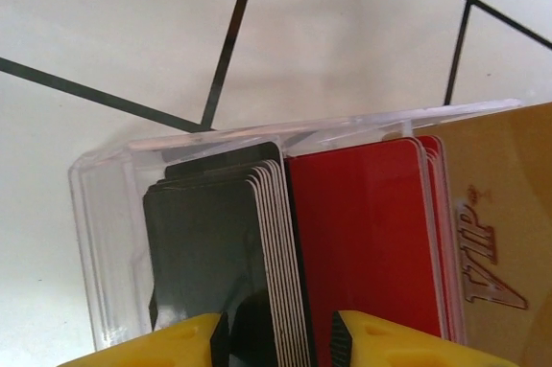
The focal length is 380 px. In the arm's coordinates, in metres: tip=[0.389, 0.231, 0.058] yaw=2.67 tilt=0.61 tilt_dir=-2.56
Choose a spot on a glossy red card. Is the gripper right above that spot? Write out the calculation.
Glossy red card: at (359, 237)
Going straight down, the gripper lands at: (280, 332)
Error right in the picture ≈ 0.019 m
Error up in the picture ≈ 0.023 m
Picture right, in the arm's axes = (cos(yaw), sin(yaw)) = (cos(2.67), sin(2.67)) = (-0.891, 0.454)
Picture up, in the arm's axes = (-sin(yaw), cos(yaw)) = (-0.454, -0.891)
Move = error right × picture right + error up × picture up = 0.019 × (-0.891, 0.454) + 0.023 × (-0.454, -0.891) = (-0.027, -0.012) m
Target = tip + move = (0.389, 0.231) + (-0.027, -0.012) = (0.362, 0.219) m
Length of the move = √((-0.027)² + (-0.012)²) = 0.030 m
Lined up (within 0.02 m)? 0.030 ≥ 0.02, so no
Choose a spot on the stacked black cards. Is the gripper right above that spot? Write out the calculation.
Stacked black cards: at (206, 247)
Going straight down, the gripper lands at: (280, 332)
Error right in the picture ≈ -0.016 m
Error up in the picture ≈ 0.021 m
Picture right, in the arm's axes = (cos(yaw), sin(yaw)) = (cos(2.67), sin(2.67)) = (-0.891, 0.454)
Picture up, in the arm's axes = (-sin(yaw), cos(yaw)) = (-0.454, -0.891)
Move = error right × picture right + error up × picture up = -0.016 × (-0.891, 0.454) + 0.021 × (-0.454, -0.891) = (0.005, -0.026) m
Target = tip + move = (0.389, 0.231) + (0.005, -0.026) = (0.394, 0.205) m
Length of the move = √(0.005² + (-0.026)²) = 0.026 m
Lined up (within 0.02 m)? 0.026 ≥ 0.02, so no
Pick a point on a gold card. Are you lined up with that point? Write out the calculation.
Gold card: at (513, 247)
Going straight down, the gripper lands at: (280, 332)
Error right in the picture ≈ 0.055 m
Error up in the picture ≈ 0.020 m
Picture right, in the arm's axes = (cos(yaw), sin(yaw)) = (cos(2.67), sin(2.67)) = (-0.891, 0.454)
Picture up, in the arm's axes = (-sin(yaw), cos(yaw)) = (-0.454, -0.891)
Move = error right × picture right + error up × picture up = 0.055 × (-0.891, 0.454) + 0.020 × (-0.454, -0.891) = (-0.058, 0.007) m
Target = tip + move = (0.389, 0.231) + (-0.058, 0.007) = (0.331, 0.238) m
Length of the move = √((-0.058)² + 0.007²) = 0.058 m
Lined up (within 0.02 m)? 0.058 ≥ 0.02, so no
